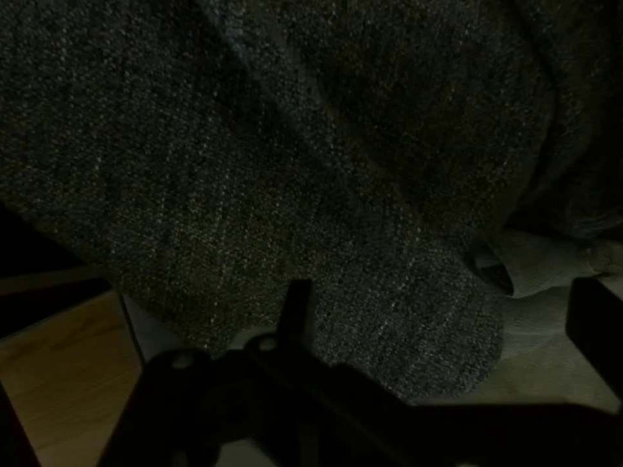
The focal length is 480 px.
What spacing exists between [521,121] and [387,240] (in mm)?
108

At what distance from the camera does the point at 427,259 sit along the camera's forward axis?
10.16 inches

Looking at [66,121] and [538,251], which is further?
[538,251]

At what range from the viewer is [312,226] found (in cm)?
28.0

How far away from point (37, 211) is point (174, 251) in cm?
7.6

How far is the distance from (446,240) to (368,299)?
0.204 ft

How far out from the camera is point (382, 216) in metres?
0.251

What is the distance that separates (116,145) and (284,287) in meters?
0.125

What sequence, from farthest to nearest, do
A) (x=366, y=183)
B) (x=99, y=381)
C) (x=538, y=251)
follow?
1. (x=99, y=381)
2. (x=538, y=251)
3. (x=366, y=183)

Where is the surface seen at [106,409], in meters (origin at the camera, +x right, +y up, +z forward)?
(-0.412, -0.358, 1.006)

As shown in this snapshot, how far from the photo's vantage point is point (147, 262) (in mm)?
299

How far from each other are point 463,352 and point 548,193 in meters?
0.169

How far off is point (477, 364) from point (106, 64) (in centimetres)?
26.4

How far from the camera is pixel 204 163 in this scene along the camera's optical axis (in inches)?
10.69

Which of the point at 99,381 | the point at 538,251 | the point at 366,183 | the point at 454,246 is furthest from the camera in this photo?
the point at 99,381

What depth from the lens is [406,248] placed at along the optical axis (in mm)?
258

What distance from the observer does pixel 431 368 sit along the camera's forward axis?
0.951 ft

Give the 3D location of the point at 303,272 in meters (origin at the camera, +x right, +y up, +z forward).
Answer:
(-0.005, -0.024, 0.294)

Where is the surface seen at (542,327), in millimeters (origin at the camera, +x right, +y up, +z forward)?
(196, -80, 387)

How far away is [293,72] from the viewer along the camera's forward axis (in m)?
0.223

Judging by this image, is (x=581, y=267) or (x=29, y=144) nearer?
(x=29, y=144)

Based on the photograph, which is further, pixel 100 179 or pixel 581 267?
pixel 581 267

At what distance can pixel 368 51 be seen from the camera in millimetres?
247
